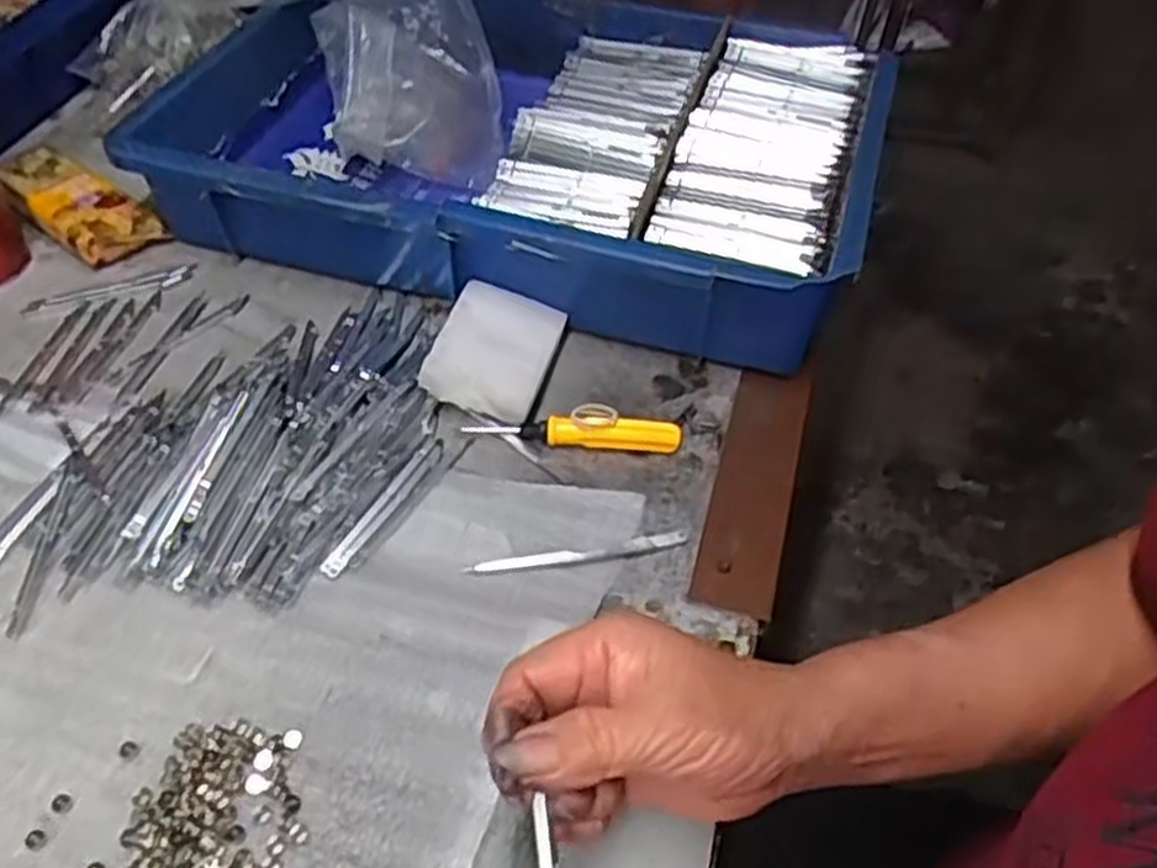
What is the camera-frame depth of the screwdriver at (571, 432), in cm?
49.5
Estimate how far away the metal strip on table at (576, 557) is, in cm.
44.8
